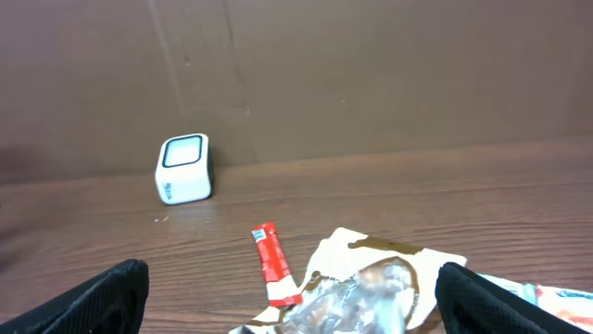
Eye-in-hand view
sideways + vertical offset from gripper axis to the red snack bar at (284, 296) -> 10 mm left, then 175 mm down
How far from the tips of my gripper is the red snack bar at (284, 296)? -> approx. 230 mm
